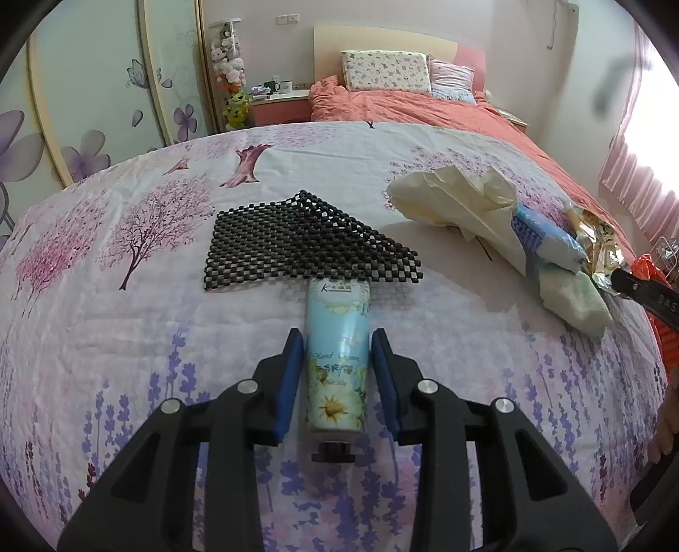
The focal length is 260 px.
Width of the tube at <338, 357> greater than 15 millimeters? Yes
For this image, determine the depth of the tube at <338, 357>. 4.2 inches
